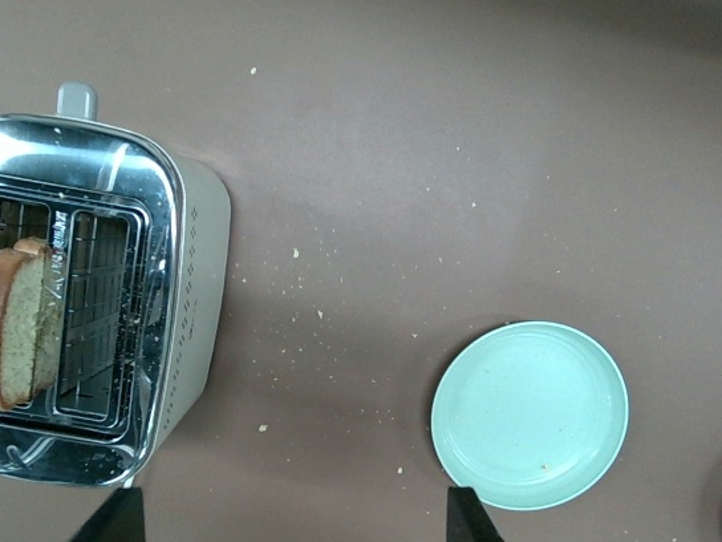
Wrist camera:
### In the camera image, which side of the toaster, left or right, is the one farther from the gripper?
left

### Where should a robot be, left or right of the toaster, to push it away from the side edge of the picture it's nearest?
left

